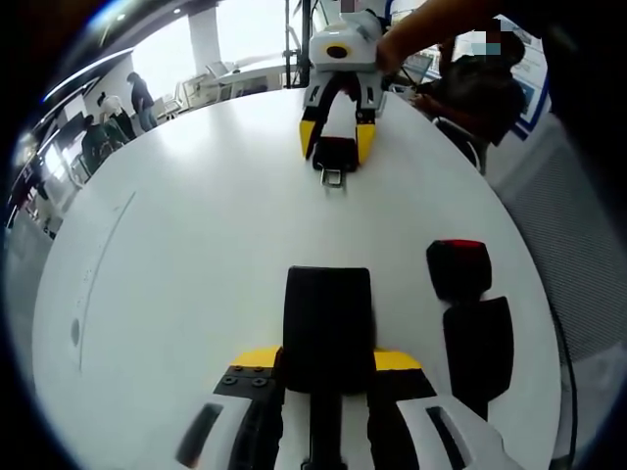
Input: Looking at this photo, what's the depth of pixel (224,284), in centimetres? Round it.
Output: 15
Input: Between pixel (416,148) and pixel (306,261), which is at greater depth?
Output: pixel (416,148)
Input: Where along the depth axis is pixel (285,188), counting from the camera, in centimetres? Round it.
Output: 21
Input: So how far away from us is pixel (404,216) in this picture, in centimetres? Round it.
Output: 19
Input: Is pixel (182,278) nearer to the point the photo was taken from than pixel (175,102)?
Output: yes
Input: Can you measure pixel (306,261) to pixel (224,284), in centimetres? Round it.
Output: 7
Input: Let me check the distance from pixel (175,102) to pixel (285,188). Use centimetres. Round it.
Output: 426
